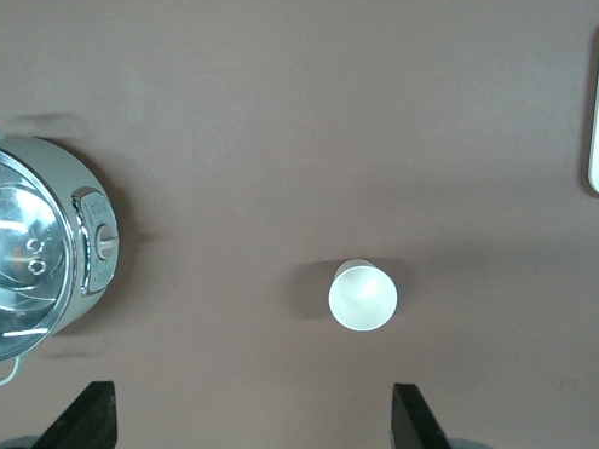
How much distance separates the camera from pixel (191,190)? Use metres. 0.600 metres
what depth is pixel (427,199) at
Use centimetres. 60.5 centimetres
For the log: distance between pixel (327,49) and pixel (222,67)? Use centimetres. 13.1 centimetres
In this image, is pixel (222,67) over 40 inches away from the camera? no
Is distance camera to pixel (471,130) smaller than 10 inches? no
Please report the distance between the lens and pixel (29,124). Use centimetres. 58.4 centimetres
